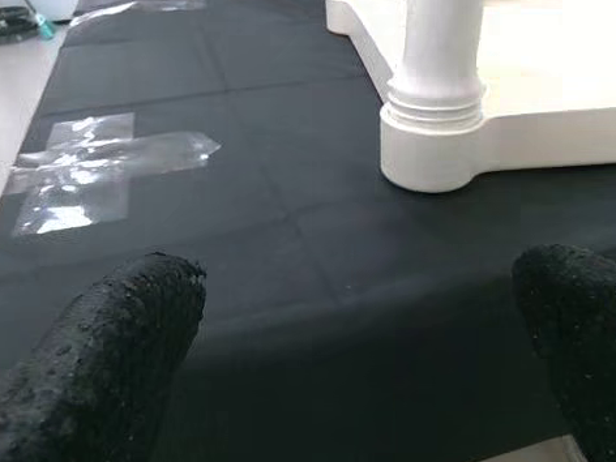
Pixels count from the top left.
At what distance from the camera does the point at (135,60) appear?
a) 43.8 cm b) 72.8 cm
a
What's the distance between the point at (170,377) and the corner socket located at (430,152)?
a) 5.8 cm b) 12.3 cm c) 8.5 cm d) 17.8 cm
d
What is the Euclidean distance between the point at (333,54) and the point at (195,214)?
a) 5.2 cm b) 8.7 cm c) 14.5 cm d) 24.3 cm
d
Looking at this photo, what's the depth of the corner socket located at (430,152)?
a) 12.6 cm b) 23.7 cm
b
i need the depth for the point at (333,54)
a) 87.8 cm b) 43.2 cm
b
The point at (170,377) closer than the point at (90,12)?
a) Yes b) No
a
